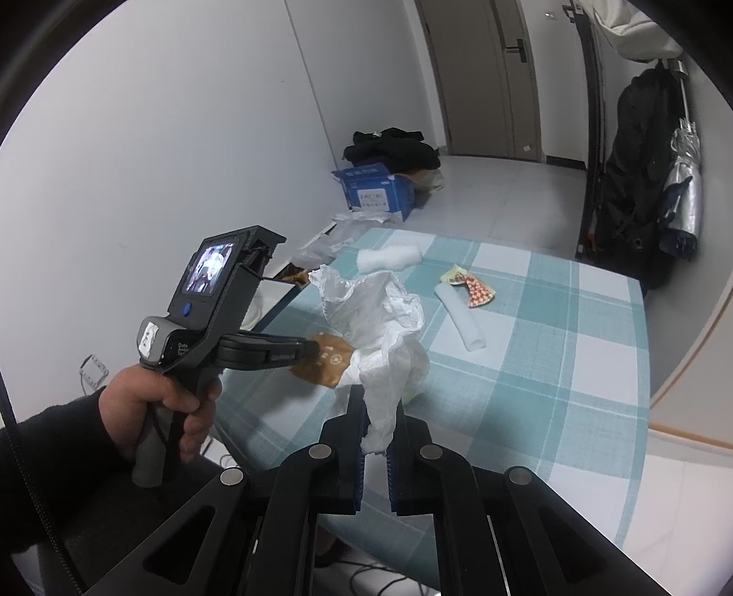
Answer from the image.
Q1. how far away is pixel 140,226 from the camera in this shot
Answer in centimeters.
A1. I'd say 67.5 cm.

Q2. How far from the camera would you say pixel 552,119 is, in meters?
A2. That's 1.563 m.

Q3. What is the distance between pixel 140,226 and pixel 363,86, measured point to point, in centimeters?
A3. Looks like 137.7 cm.

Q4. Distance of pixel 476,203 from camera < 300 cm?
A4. Yep.

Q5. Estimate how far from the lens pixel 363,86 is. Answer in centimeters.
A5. Close to 134.8 cm.

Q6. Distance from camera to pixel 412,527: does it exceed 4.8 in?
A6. Yep.

